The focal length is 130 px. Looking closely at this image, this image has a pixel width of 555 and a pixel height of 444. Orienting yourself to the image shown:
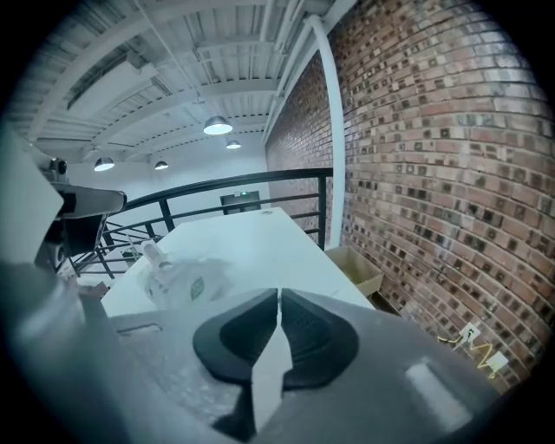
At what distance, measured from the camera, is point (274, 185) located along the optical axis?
4650 millimetres

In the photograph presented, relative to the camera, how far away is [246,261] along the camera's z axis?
12.31 inches

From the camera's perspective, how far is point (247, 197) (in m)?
6.457

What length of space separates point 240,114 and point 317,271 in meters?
4.856

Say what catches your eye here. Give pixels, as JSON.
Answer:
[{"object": "pack", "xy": [180, 279]}]

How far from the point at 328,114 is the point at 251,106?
10.369 ft

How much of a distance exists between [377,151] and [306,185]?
1259mm

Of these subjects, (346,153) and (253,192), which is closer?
(346,153)

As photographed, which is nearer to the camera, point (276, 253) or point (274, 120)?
point (276, 253)

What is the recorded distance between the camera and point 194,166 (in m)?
4.943

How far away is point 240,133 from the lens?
500.7 centimetres

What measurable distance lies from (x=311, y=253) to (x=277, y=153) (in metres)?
3.746

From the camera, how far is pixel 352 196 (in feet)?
3.278

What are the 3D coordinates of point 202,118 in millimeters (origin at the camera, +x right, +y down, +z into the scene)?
(-2283, -3161, 2972)

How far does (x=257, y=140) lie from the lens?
17.477 feet

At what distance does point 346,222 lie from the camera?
44.68 inches

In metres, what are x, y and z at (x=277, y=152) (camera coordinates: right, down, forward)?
(-0.014, -1.940, 3.301)

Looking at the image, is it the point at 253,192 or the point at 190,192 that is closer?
the point at 190,192
